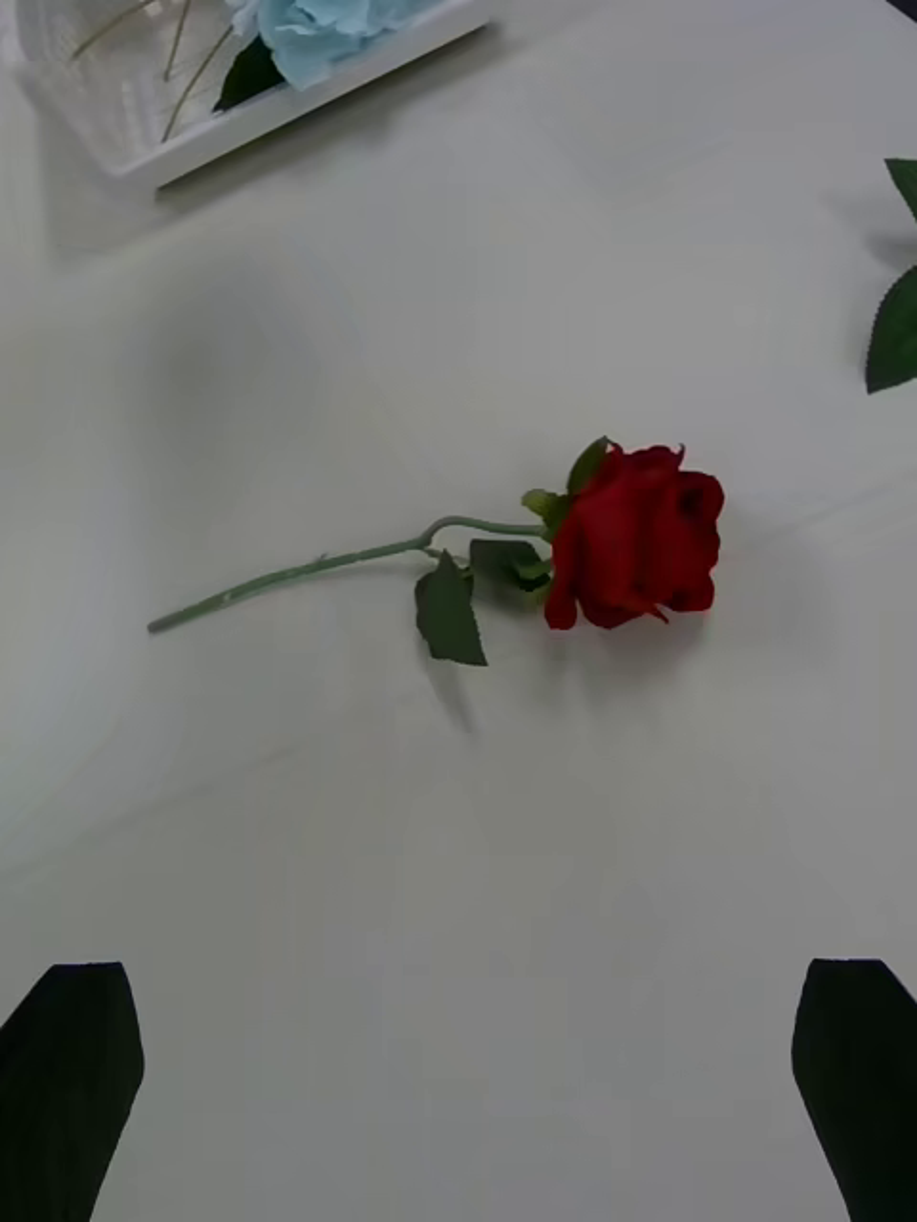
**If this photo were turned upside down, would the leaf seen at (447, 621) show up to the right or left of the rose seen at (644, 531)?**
right

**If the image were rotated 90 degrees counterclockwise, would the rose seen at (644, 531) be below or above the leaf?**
above

